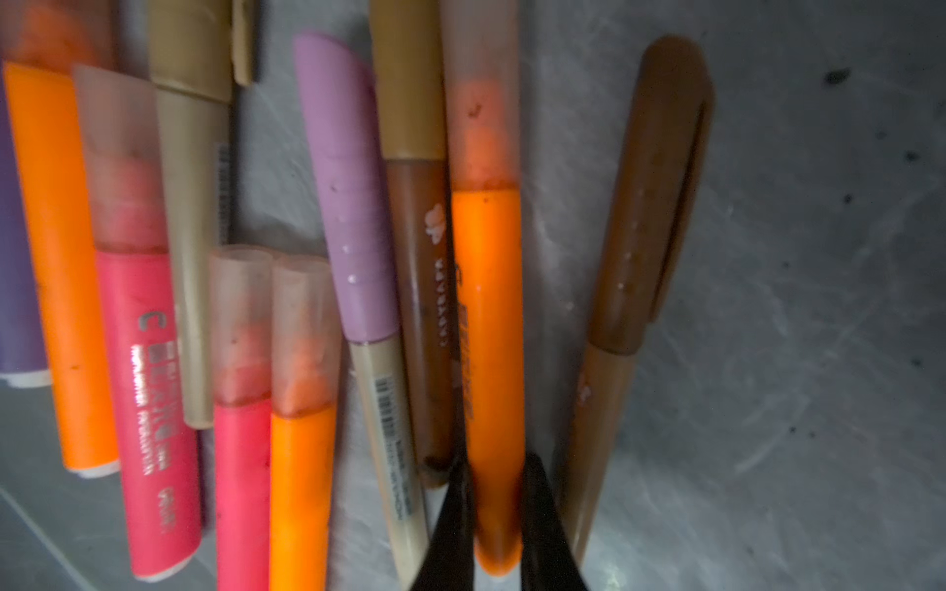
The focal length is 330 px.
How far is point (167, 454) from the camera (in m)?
0.09
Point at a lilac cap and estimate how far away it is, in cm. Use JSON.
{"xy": [348, 195], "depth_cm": 7.0}
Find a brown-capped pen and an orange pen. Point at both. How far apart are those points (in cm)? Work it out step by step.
Brown-capped pen: pixel (644, 230), depth ≈ 6.8 cm
Orange pen: pixel (487, 307), depth ≈ 7.0 cm
Offset across the image ≈ 3.5 cm
Depth offset = 7.0 − 6.8 = 0.2 cm
Distance = √(offset across the image² + depth offset²) = √(3.5² + 0.2²) = 3.5 cm
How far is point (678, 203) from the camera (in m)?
0.07
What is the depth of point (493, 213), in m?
0.07
